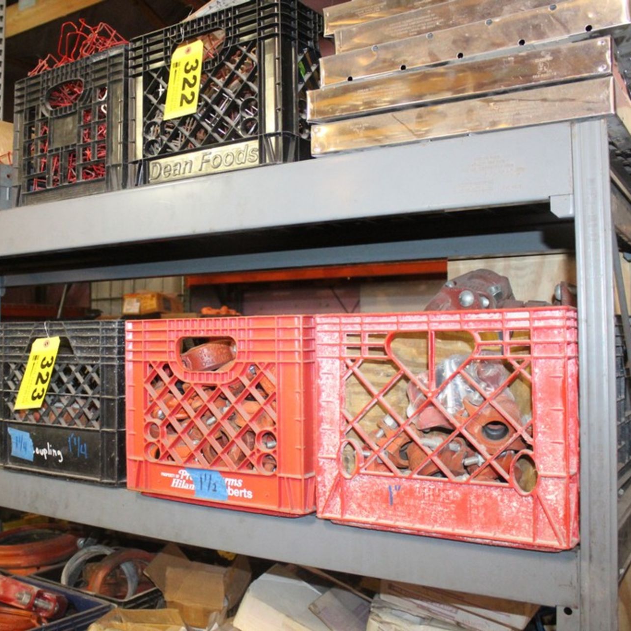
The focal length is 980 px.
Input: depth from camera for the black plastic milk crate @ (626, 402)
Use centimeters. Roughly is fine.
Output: 145cm
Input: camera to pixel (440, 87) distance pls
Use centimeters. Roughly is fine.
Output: 132cm
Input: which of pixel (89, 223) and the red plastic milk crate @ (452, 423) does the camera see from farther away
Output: Pixel (89, 223)
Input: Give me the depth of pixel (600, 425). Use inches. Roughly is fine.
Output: 46in
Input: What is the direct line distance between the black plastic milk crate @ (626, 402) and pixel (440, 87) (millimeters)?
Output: 551mm
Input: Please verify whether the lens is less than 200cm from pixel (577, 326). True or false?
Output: True
